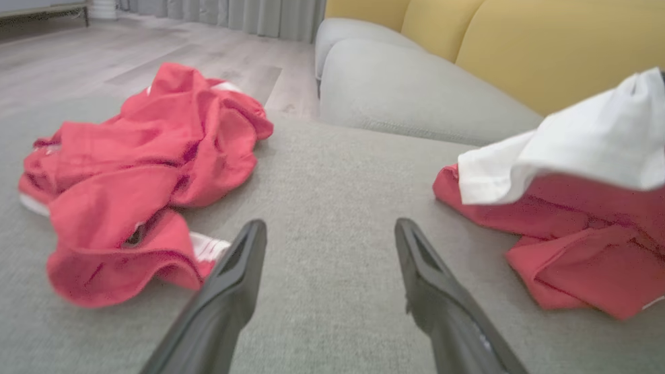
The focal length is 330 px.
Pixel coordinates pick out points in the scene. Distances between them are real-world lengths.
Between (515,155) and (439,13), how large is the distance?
6.526 feet

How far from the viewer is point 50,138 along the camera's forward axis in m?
0.23

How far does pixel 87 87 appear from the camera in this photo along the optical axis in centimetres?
141.3

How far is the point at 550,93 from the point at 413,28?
1.62 meters

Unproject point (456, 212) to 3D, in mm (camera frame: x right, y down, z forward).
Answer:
(106, 22, 282)

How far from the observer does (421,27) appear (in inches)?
85.21

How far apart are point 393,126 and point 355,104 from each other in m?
0.12

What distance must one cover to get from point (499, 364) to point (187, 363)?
0.192ft

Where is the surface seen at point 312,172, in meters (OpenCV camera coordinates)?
(-0.018, -0.013, 0.301)

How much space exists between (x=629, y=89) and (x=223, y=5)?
12.627ft

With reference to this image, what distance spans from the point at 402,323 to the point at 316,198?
0.395 feet

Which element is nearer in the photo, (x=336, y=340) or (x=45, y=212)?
(x=336, y=340)

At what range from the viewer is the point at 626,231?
0.782 ft

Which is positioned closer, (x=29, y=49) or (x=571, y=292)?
(x=571, y=292)

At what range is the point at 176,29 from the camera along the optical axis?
9.424ft

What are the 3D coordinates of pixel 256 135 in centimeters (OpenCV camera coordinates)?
(-7.2, -4.8, 31.4)

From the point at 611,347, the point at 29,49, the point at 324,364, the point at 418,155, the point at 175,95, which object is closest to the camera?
the point at 324,364

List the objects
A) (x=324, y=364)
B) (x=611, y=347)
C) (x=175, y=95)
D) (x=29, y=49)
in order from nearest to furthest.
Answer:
(x=324, y=364) < (x=611, y=347) < (x=175, y=95) < (x=29, y=49)

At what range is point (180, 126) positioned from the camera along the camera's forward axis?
271 millimetres

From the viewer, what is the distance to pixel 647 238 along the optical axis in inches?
9.59

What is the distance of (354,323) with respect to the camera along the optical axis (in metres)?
0.18

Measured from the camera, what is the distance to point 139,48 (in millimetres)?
2124

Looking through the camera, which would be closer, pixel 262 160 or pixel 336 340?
pixel 336 340
